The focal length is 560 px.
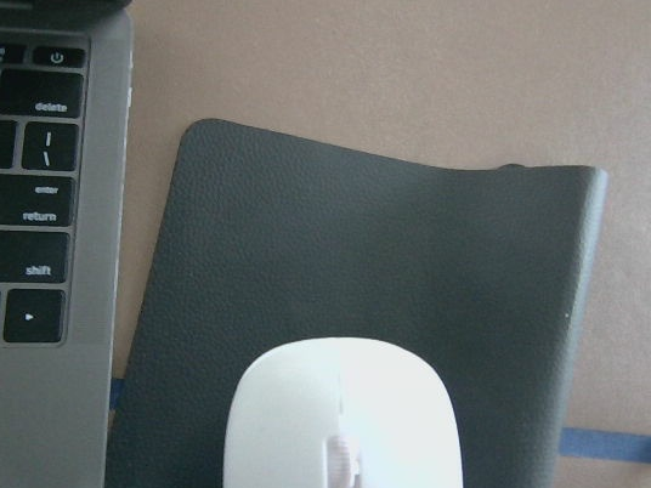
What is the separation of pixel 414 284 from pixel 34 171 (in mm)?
136

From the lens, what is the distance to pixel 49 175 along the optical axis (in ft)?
0.605

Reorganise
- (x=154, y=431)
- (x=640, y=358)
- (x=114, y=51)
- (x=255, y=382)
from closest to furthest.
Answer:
1. (x=255, y=382)
2. (x=154, y=431)
3. (x=114, y=51)
4. (x=640, y=358)

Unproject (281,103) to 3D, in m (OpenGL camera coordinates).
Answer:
(-0.017, 0.053, -0.215)

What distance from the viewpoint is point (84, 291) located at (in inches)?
6.99

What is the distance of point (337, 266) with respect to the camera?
0.204 metres

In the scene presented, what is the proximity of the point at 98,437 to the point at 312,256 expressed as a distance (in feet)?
0.300

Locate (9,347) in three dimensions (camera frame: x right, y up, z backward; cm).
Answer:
(-9.8, -3.2, -16.9)

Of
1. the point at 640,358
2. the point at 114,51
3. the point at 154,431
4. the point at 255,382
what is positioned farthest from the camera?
the point at 640,358

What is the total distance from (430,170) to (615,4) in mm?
123

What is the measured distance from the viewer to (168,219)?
0.195 meters

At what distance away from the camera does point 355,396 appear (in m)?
0.121

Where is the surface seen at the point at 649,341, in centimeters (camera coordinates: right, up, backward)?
(12.5, -3.8, -22.2)

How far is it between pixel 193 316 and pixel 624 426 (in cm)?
16.4

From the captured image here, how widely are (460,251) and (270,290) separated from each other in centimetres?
7.2

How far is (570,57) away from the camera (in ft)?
0.806

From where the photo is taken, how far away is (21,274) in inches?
6.89

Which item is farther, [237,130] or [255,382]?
[237,130]

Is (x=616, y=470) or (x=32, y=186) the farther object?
(x=616, y=470)

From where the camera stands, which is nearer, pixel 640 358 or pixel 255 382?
pixel 255 382

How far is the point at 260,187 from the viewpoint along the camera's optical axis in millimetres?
205

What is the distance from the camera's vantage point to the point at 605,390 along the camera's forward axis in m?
0.215

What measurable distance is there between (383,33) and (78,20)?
0.115 meters
